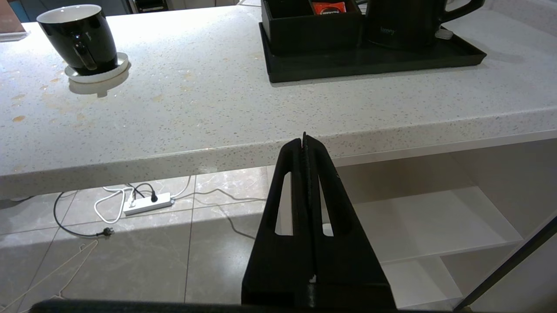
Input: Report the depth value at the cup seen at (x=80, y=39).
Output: 42.4 cm
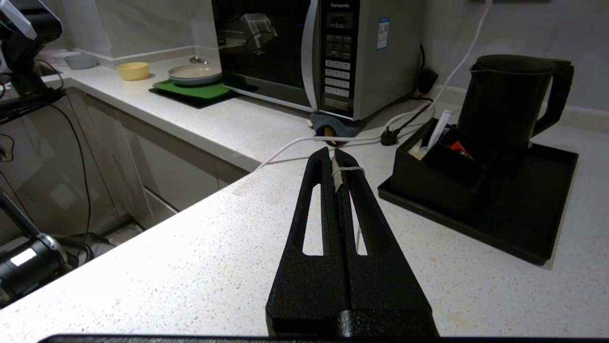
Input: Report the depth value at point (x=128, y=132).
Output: 111.5 cm
